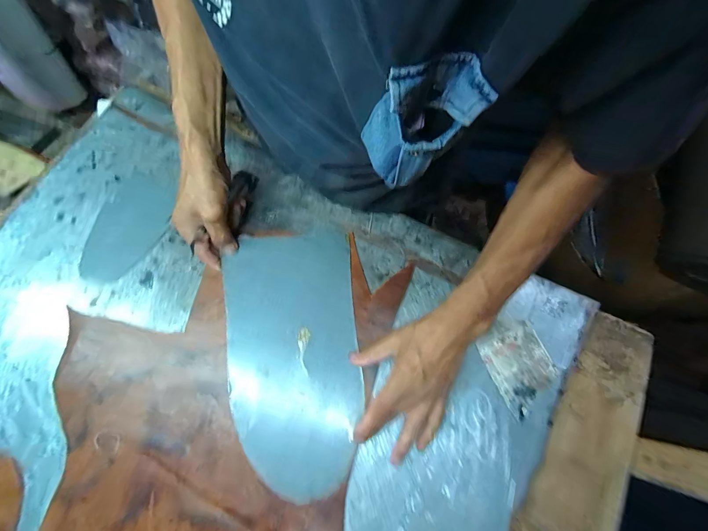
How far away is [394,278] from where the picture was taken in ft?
1.320

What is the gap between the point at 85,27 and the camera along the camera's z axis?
1.402 meters

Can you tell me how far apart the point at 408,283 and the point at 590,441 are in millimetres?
256

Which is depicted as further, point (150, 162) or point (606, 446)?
point (150, 162)

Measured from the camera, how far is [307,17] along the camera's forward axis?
20.3cm

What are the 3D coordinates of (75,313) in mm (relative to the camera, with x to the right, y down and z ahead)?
(-359, 61, 396)

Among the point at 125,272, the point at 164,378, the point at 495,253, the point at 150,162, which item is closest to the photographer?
the point at 495,253

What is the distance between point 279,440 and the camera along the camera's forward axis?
1.097 feet

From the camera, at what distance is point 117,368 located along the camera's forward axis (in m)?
0.367

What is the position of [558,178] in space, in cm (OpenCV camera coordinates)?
(19.2, -8.2, 28.8)

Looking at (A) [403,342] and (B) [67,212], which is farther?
(B) [67,212]

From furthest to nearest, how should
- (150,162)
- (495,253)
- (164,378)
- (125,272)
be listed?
(150,162) → (125,272) → (164,378) → (495,253)

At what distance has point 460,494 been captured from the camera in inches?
12.52

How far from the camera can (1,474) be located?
341mm

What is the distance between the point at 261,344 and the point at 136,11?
1711 millimetres

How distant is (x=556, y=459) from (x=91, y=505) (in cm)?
49.1

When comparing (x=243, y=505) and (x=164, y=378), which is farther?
(x=164, y=378)

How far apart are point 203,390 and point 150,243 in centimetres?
21.8

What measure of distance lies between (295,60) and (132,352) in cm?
37.2

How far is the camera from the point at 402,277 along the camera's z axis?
0.401 meters

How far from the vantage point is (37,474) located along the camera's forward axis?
0.332 m

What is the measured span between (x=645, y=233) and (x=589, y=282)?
0.884ft

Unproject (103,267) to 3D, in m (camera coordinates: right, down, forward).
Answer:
(-0.341, 0.003, 0.418)
